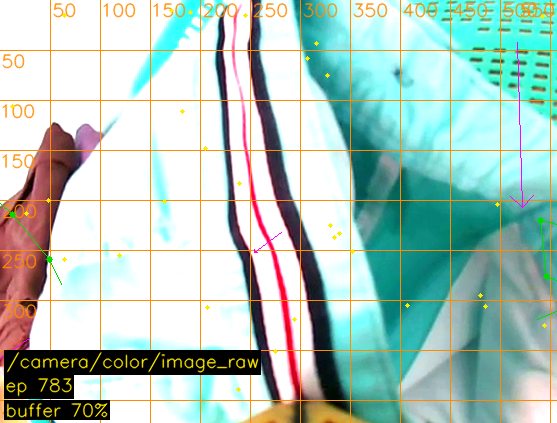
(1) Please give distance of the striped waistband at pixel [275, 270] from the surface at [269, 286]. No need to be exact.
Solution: ~4 millimetres.
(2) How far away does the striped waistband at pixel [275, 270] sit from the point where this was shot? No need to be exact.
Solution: ~95 millimetres.
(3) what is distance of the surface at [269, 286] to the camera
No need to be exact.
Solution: ~95 millimetres.
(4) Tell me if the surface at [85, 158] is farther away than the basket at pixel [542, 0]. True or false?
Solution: True.
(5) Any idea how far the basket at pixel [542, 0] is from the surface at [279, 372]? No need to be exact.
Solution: ~281 millimetres.
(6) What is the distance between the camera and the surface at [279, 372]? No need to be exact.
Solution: ~93 millimetres.
